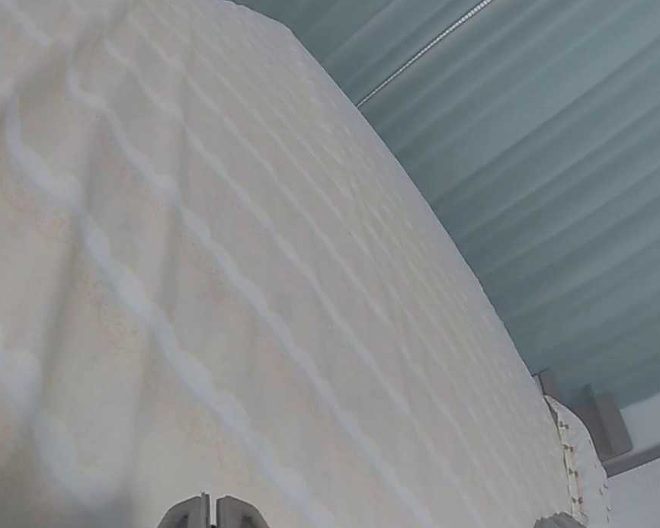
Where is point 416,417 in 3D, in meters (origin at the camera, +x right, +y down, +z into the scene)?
(0.087, 0.142, 0.370)

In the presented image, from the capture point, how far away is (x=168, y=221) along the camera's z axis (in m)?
0.221

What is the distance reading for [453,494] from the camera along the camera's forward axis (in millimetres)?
362

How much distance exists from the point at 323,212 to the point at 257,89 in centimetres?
20.2

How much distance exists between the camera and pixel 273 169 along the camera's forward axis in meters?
0.390

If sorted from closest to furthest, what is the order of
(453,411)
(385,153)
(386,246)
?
(453,411)
(386,246)
(385,153)

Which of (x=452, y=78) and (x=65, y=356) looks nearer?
(x=65, y=356)

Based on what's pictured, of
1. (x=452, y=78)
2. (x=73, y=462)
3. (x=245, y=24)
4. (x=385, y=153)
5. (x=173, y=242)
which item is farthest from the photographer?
(x=452, y=78)

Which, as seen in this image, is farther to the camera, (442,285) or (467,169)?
(467,169)

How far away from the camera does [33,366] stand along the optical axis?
114 mm

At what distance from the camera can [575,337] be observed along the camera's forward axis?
1582mm

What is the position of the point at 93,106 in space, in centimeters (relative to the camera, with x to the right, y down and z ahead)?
(-14.5, -10.7, 21.8)

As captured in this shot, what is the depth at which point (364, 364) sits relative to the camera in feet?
1.099

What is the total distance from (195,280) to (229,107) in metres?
0.247

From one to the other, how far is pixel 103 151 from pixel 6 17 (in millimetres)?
135

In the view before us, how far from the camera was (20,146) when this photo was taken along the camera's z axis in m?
0.155

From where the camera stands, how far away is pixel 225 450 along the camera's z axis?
172mm

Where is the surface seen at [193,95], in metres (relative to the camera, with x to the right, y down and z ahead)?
(-0.118, -0.160, 0.343)

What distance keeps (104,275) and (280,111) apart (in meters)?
0.421

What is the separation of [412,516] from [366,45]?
1397 mm

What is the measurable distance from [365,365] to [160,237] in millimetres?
203

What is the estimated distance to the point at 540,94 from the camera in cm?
128.4

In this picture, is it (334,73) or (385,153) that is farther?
(334,73)
